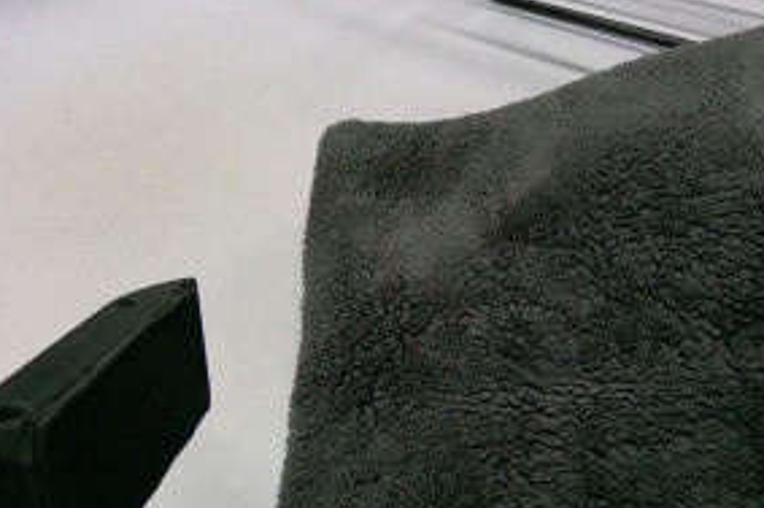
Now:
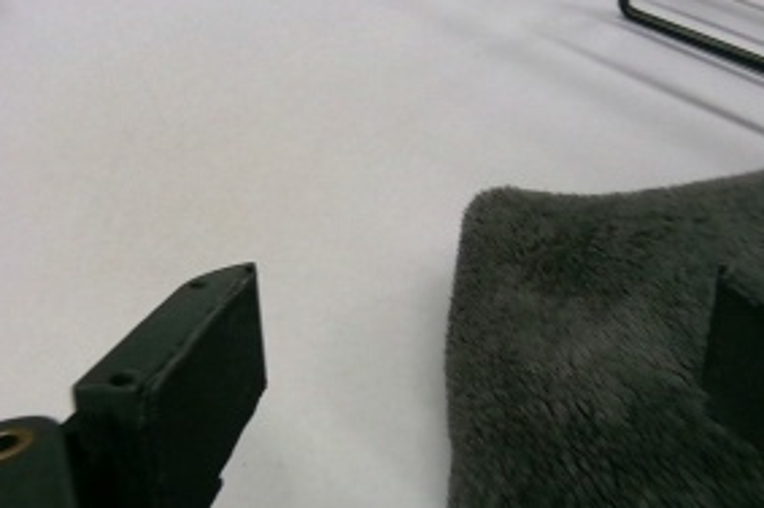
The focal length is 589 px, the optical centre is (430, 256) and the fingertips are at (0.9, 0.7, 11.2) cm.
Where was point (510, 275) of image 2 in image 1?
[349, 183]
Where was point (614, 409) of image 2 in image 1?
[420, 268]
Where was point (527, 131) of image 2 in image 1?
[403, 95]
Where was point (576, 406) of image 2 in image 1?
[392, 270]
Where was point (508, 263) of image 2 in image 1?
[348, 174]
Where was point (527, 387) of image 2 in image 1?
[356, 261]
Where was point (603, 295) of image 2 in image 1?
[428, 195]
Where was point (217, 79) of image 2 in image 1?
[158, 85]
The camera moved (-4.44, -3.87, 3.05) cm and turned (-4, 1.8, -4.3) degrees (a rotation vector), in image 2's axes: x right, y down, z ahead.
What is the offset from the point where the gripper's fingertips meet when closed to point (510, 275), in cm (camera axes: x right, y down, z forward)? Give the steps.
Same point in image 1: (349, 183)
Lens distortion: small
Without the rotation = (349, 183) rotated by (4, -1.8, 4.3) degrees = (336, 134)
Shift in x = 336 - 510 = -174 px
Pixels from centre = 336 - 430 = -94 px
Depth = (focal length * move right - pixels from centre * move ahead) / shift = (589 * (-4.44) - (-94) * 3.05) / (-174) = (-2615.16 - (-286.7)) / (-174) = -2328.46 / (-174) = 13.4 cm
Right of the camera = (x - centre x) * depth / focal length = (510 - 430) * 13.4 / 589 = 1.8 cm
Down from the camera = (y - centre y) * depth / focal length = (275 - 256) * 13.4 / 589 = 0.4 cm
Offset = (right, down, depth) - fingertips = (1.8, 0.4, 13.4) - (0.9, 0.7, 11.2) = (0.9, -0.3, 2.2) cm
If I closed now, would that point be between the fingertips? no
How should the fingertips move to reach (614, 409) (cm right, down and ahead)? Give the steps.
Same point in image 1: (420, 268)
Lens distortion: small
Without the rotation = (420, 268) rotated by (4, -1.8, 4.3) degrees = (402, 225)
Shift in x = 402 - 614 = -212 px
Pixels from centre = 402 - 430 = -28 px
Depth = (focal length * move right - pixels from centre * move ahead) / shift = (589 * (-4.44) - (-28) * 3.05) / (-212) = (-2615.16 - (-85.4)) / (-212) = -2529.76 / (-212) = 11.9 cm
Right of the camera = (x - centre x) * depth / focal length = (614 - 430) * 11.9 / 589 = 3.7 cm
Down from the camera = (y - centre y) * depth / focal length = (409 - 256) * 11.9 / 589 = 3.1 cm
Offset = (right, down, depth) - fingertips = (3.7, 3.1, 11.9) - (0.9, 0.7, 11.2) = (2.8, 2.4, 0.7) cm
If I closed now, would that point be between the fingertips? no
